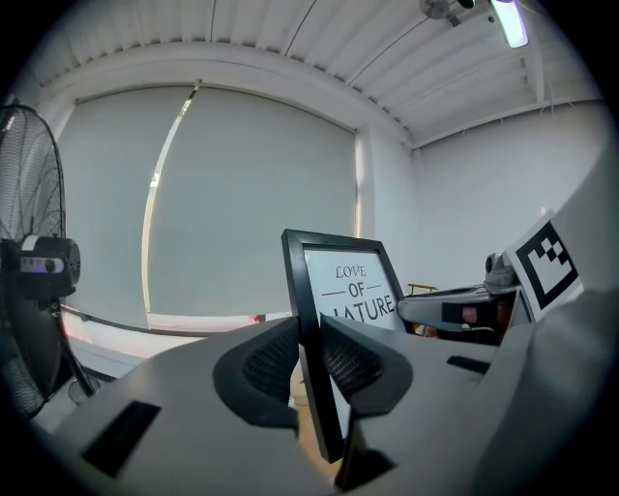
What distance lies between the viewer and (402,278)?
1751 millimetres

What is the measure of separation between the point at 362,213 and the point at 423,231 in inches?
49.90

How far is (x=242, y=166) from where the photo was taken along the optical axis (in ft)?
3.612

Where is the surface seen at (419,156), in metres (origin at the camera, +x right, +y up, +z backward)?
(1.903, 1.567, -1.966)

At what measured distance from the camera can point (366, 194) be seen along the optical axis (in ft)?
5.235

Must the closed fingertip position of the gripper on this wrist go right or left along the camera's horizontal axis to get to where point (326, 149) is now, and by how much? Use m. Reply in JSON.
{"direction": "right", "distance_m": 0.179}

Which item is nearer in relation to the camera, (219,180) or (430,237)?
(219,180)

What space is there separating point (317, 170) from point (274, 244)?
35.73 inches

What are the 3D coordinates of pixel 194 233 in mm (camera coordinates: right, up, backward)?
(-878, 93, -945)

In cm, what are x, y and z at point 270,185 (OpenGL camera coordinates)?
(-35.3, 53.8, -121.8)

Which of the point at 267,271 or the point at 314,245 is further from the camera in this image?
the point at 267,271

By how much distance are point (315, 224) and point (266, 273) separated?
661 millimetres

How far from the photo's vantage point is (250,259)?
3.763 feet

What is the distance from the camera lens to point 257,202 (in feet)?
3.847

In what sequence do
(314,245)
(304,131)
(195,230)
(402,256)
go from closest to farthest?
(314,245), (195,230), (304,131), (402,256)

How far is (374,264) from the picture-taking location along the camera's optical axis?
169 mm

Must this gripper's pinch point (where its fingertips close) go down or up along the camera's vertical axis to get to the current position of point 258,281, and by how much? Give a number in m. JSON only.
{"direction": "down", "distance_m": 0.243}

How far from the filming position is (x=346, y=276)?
145 mm

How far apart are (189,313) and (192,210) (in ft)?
2.646

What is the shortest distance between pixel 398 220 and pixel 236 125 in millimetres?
2113

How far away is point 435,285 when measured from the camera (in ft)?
5.850

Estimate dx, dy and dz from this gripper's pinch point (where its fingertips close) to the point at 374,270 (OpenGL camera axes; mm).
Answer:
(68, 24, -54)

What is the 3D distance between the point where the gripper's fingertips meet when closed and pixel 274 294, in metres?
1.225

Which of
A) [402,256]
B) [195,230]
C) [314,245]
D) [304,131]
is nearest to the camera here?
[314,245]

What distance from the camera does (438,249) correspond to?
1803 mm

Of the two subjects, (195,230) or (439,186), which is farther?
(439,186)

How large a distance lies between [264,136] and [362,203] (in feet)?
4.187
